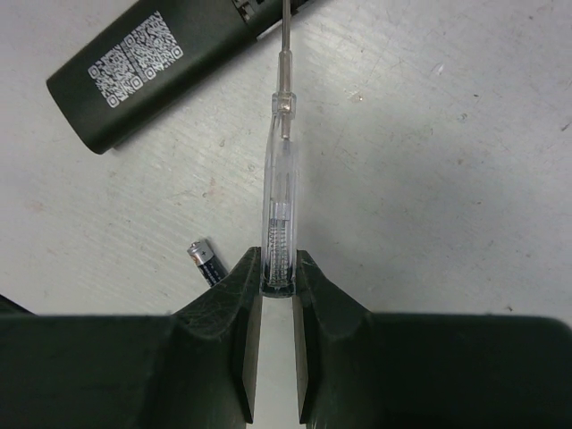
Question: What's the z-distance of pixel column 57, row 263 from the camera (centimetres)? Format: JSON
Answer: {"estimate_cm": 19.6}

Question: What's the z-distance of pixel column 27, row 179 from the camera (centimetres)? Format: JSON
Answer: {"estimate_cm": 18.5}

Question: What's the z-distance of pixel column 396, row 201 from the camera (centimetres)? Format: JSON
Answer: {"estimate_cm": 15.4}

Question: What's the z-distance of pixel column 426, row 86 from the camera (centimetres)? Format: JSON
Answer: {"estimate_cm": 14.0}

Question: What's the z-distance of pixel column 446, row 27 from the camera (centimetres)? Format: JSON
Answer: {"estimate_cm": 13.3}

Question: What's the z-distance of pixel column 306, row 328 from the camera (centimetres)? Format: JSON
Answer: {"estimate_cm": 7.3}

